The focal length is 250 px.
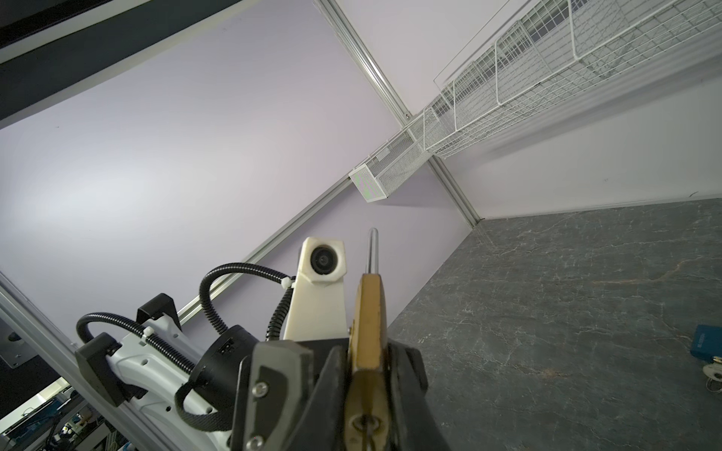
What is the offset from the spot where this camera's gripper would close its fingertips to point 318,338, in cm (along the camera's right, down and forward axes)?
(-3.1, 2.8, 8.1)

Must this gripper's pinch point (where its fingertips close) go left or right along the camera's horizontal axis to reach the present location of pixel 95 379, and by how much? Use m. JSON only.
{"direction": "left", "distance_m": 0.297}

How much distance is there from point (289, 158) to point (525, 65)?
60.1cm

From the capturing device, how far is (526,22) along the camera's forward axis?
448mm

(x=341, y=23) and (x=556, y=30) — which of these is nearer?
(x=556, y=30)

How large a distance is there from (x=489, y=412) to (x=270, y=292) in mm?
546

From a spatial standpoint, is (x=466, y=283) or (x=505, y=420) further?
(x=466, y=283)

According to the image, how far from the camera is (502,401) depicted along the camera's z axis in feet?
1.205

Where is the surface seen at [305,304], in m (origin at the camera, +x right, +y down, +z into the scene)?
(-0.043, 0.060, 0.185)

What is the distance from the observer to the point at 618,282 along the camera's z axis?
389mm

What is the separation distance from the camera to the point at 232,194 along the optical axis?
68.5 centimetres

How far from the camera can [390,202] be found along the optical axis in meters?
0.831

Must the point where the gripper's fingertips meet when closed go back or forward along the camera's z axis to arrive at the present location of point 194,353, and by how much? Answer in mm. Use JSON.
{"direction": "forward", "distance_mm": 225}

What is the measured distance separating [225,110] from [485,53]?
2.161 feet

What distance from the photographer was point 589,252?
18.34 inches

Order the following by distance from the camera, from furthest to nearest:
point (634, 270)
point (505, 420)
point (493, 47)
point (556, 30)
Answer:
point (493, 47) > point (556, 30) > point (634, 270) > point (505, 420)

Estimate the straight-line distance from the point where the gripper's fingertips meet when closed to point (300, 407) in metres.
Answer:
0.056

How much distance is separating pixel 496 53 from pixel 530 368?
20.59 inches

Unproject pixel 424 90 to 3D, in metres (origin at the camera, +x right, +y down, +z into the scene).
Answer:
(0.175, -0.346, 0.739)

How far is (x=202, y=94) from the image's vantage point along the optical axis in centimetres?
68.4

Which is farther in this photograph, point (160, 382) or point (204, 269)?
point (204, 269)

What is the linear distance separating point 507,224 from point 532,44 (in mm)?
422

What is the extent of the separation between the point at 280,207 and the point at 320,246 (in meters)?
0.557

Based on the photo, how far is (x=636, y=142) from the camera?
1.500 ft

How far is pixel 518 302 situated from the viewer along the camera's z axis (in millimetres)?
486

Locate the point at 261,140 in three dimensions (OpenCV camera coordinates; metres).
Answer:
(-0.295, -0.203, 0.721)

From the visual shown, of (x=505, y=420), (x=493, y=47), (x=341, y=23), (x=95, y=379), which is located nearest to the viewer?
(x=95, y=379)
